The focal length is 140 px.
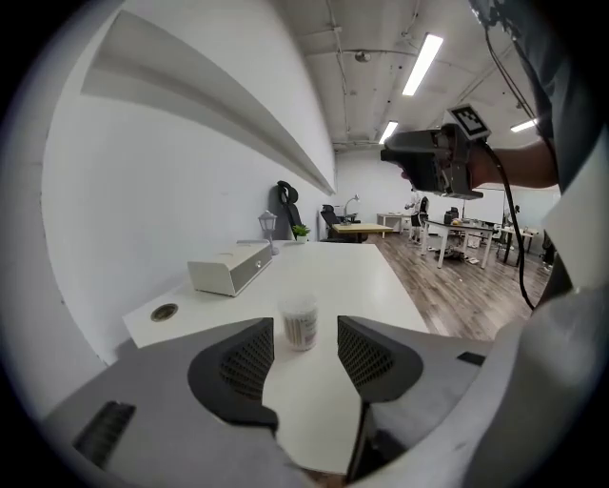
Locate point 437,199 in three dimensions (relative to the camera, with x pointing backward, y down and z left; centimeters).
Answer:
(-371.2, -146.2, -438.2)

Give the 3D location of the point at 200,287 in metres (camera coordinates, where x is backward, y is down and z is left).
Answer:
(-0.317, 0.116, 0.279)

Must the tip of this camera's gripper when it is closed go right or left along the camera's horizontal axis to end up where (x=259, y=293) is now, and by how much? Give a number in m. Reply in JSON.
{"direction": "left", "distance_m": 0.122}

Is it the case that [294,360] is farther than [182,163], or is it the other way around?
[182,163]

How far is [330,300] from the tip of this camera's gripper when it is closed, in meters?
0.205

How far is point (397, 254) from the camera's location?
2.695 metres

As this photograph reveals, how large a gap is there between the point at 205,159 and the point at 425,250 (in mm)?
3726

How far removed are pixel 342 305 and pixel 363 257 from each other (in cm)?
32.4

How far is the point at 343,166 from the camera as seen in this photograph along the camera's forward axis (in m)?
4.552

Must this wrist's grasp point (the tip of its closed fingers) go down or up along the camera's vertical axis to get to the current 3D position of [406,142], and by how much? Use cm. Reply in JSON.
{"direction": "up", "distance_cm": 21.4}

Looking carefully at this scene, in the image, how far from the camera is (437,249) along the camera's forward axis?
2.682 meters

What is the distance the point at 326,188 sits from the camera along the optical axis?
3397 millimetres

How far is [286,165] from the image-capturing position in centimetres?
124.5

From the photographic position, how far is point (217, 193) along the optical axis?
548mm

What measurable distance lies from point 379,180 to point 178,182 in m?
5.264

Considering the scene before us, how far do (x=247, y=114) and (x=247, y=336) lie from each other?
94.9 cm

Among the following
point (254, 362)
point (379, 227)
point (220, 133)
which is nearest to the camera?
point (254, 362)

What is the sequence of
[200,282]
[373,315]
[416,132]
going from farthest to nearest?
[200,282], [373,315], [416,132]

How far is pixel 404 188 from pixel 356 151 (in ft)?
6.888

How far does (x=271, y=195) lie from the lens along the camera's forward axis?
1.012 m

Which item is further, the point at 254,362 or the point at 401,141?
the point at 401,141

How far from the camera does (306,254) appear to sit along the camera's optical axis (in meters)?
0.624

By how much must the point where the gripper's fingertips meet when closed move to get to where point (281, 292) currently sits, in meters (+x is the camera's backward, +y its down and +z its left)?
(-0.222, 0.064, 0.069)

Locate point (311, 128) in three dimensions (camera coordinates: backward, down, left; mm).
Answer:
(-1425, -1357, -60)

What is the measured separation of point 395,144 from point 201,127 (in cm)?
68.3

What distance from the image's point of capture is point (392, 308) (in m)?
0.251
